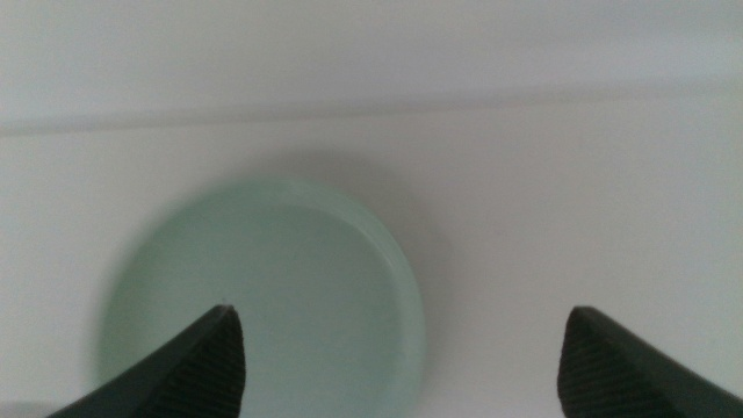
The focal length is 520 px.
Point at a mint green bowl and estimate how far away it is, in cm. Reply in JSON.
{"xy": [276, 249], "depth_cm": 30.9}
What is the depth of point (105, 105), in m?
0.329
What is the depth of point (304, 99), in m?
0.319
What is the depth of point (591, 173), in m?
0.299
